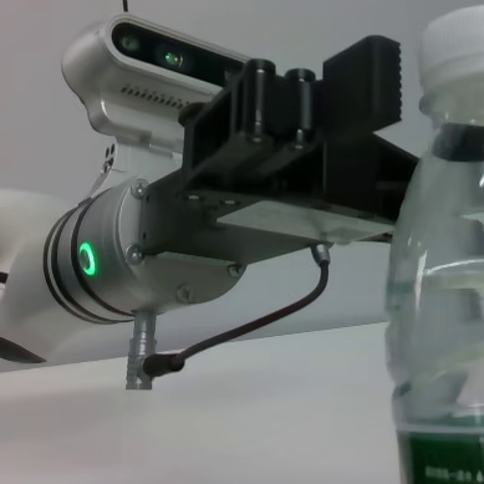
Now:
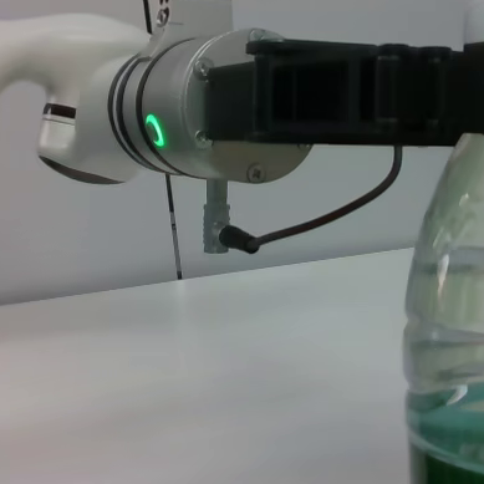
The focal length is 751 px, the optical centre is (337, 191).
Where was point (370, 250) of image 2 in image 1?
[337, 325]
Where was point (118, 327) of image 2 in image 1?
[84, 401]
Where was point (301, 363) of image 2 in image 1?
[267, 439]
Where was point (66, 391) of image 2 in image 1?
[30, 465]
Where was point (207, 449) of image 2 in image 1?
out of view
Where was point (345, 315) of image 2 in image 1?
[312, 390]
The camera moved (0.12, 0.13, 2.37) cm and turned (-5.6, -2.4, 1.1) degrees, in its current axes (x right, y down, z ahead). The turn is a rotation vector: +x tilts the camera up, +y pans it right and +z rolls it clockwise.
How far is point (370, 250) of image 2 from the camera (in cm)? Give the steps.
Match in image 1: (337, 325)
Lens distortion: small
With the camera's turn undone = (337, 325) rotated by (5.6, 2.4, -1.1) degrees = (370, 250)
Parallax in x = 370 - 370 = 0 px, too small to triangulate
Depth by eye: about 80.2 cm
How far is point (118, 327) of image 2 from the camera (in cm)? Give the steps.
Match in image 1: (84, 401)
Lens distortion: small
With the camera's turn undone = (84, 401) rotated by (5.6, 2.4, -1.1) degrees = (127, 326)
Parallax in x = 127 - 118 = 9 px, too small to triangulate
Depth by eye: about 65.4 cm
